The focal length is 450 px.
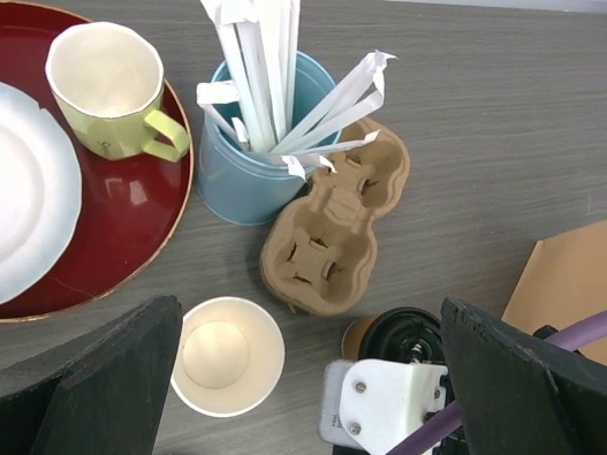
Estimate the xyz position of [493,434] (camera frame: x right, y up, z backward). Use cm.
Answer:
(4.5, -4.9, -10.3)

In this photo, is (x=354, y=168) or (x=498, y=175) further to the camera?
(x=498, y=175)

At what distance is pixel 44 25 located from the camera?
18.16 inches

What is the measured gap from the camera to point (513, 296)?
0.543m

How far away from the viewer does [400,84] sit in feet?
1.910

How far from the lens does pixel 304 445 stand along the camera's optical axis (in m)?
0.435

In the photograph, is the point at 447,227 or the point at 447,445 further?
the point at 447,227

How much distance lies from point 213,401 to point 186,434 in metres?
0.096

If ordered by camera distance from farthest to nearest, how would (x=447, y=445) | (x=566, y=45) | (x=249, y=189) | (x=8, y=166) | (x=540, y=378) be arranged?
(x=566, y=45) > (x=8, y=166) > (x=249, y=189) > (x=447, y=445) > (x=540, y=378)

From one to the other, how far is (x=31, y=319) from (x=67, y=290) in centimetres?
4.0

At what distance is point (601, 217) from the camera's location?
624 mm

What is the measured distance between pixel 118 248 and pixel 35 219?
0.234 feet

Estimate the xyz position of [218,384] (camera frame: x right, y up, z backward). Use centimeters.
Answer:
(-7.7, -14.2, -40.7)

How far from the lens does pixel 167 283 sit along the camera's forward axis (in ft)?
1.445

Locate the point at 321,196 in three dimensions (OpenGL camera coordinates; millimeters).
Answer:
(19, 31, -455)

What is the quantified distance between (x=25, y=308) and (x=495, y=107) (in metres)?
0.599

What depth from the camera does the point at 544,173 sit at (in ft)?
2.009

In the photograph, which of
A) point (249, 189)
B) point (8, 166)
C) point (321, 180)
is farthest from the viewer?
point (321, 180)

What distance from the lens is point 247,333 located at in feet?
1.349

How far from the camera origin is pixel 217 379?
16.10 inches

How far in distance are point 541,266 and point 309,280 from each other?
0.285 m

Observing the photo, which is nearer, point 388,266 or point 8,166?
point 8,166

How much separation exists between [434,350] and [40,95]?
44.1cm
